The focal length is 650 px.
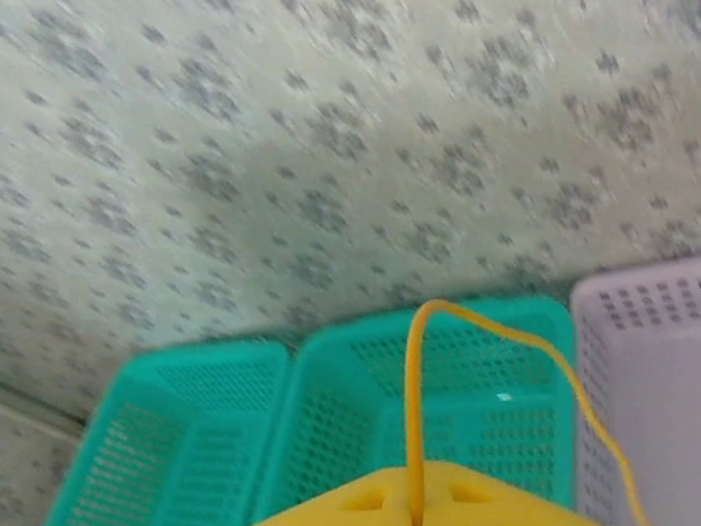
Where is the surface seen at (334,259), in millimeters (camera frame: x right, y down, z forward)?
(-13, -3, 557)

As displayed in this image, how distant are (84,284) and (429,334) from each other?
0.346 metres

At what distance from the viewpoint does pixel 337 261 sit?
0.558 metres

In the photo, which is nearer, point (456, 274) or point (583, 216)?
point (583, 216)

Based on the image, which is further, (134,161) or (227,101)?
(134,161)

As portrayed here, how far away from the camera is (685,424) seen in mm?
477

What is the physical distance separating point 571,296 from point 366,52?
257 millimetres

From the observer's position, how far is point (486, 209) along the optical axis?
18.59 inches

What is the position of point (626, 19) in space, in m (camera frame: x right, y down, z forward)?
(0.146, -0.129, 0.330)

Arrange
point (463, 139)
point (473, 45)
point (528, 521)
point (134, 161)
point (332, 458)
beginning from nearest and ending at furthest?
point (528, 521)
point (473, 45)
point (463, 139)
point (134, 161)
point (332, 458)

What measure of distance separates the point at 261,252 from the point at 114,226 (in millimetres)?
125

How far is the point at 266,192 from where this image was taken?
49.8cm

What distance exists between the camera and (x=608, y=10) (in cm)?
32.8

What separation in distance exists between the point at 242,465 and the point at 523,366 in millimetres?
338

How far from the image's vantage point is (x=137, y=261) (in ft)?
2.002

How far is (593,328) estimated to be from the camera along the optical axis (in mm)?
518

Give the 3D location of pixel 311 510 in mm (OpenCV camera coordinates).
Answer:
(-5, 29, 78)

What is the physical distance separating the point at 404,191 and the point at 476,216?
0.189ft

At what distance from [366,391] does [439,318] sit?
0.139 m

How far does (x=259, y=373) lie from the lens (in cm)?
67.3

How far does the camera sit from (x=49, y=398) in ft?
3.088

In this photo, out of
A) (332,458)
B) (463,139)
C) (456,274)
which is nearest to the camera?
(463,139)

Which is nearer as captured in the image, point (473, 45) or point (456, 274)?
point (473, 45)
